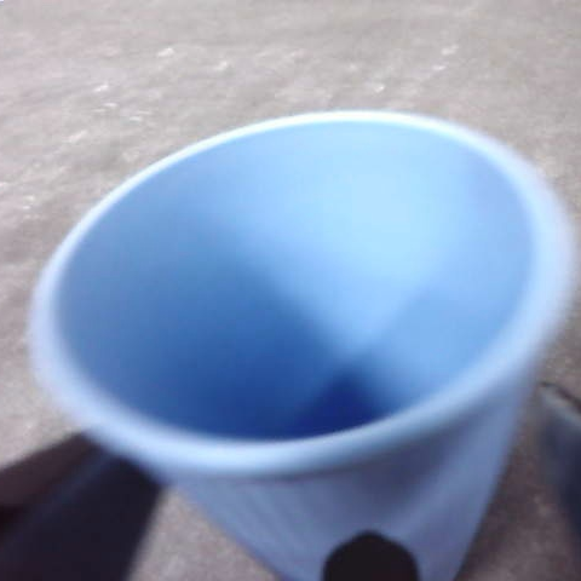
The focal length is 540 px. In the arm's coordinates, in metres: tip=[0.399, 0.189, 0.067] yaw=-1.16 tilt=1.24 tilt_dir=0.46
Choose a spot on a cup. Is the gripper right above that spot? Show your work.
Cup: at (301, 320)
Going straight down, the gripper lands at: (381, 501)
Offset right in the image ~ -0.013 m
Offset up in the image ~ 0.011 m
Image right, in the arm's axes = (cos(yaw), sin(yaw)) = (cos(-1.16), sin(-1.16)) = (0.399, -0.917)
Image up, in the arm's axes = (-sin(yaw), cos(yaw)) = (0.917, 0.399)
Move = offset right * image right + offset up * image up = -0.013 * (0.399, -0.917) + 0.011 * (0.917, 0.399) = (0.005, 0.016) m
Target = tip + move = (0.399, 0.189) + (0.005, 0.016) = (0.404, 0.205) m
Length of the move = sqrt(0.005**2 + 0.016**2) = 0.017 m
Lined up (within 0.02 m)? 0.017 < 0.02, so yes
